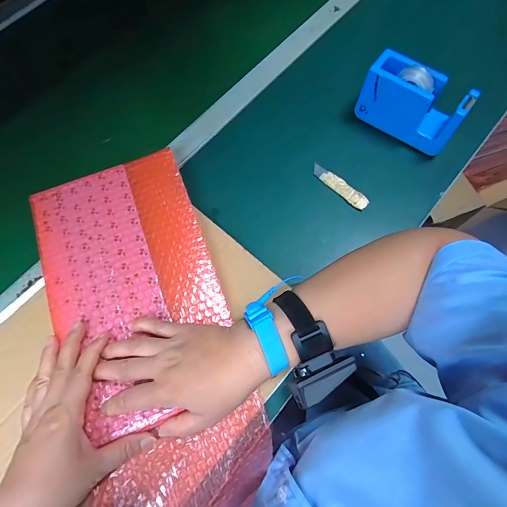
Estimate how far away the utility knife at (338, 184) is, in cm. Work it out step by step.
Opposite edges: (314, 166), (366, 207)
Real span parallel to the image plane ~ 8.8 cm
Span in pixels = sqrt((366 - 314)**2 + (207 - 166)**2) = 66 px
Focal length ~ 340 px
Depth = focal length * real span / span in pixels = 340 * 8.8 / 66 = 45.3 cm
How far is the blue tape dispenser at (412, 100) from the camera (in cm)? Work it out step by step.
Opposite edges: (366, 76), (461, 123)
Real span parallel to the image plane ~ 13.8 cm
Span in pixels = sqrt((461 - 366)**2 + (123 - 76)**2) = 106 px
Depth = focal length * real span / span in pixels = 340 * 13.8 / 106 = 44.3 cm
